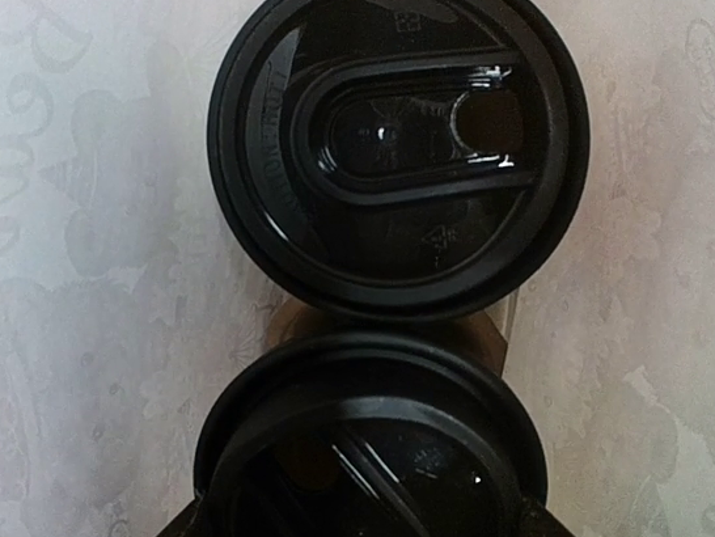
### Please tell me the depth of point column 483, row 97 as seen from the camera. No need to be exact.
About 9cm.

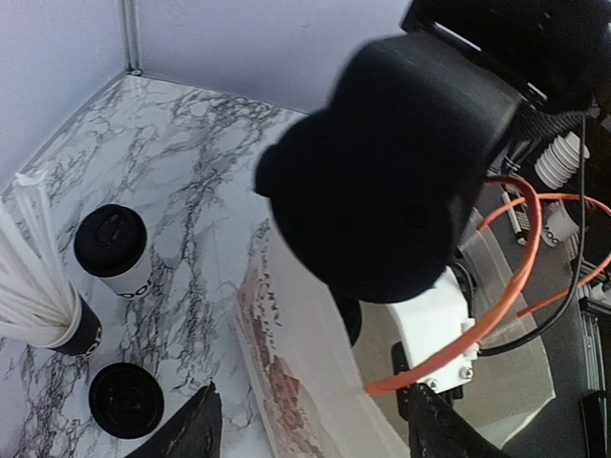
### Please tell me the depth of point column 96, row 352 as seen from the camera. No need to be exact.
About 33cm.

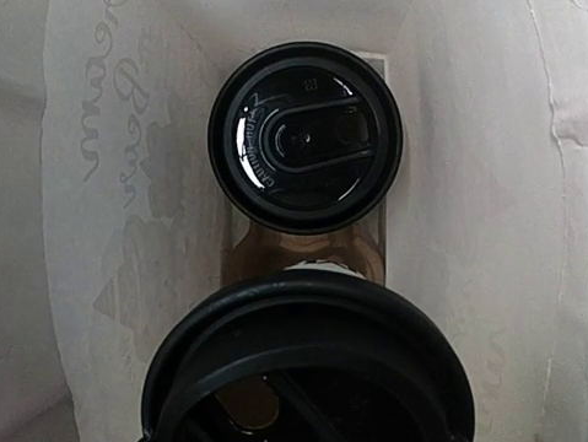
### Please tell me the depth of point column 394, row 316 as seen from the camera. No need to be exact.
About 9cm.

